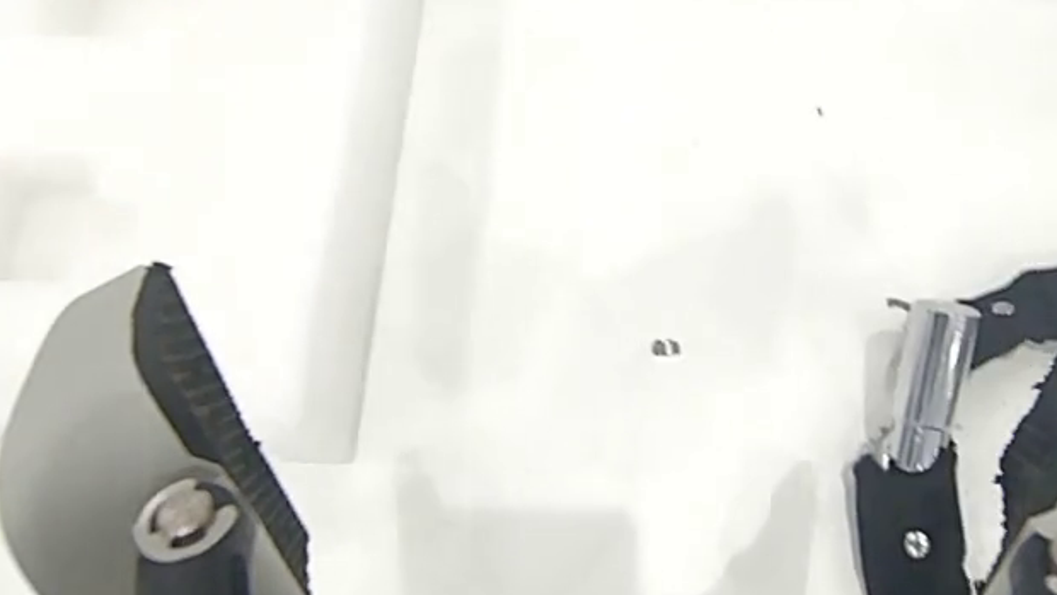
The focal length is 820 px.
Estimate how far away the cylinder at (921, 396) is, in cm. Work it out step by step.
Real span: about 5.2 cm
Opposite edges: (901, 471), (947, 302)
Span in the image = sqrt((947 - 901)^2 + (471 - 302)^2) = 175 px
Distance = focal length * real span / span in the image = 820 * 5.2 / 175 = 24.4 cm
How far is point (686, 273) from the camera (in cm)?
27.9
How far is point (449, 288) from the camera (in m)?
0.28
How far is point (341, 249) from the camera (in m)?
0.25
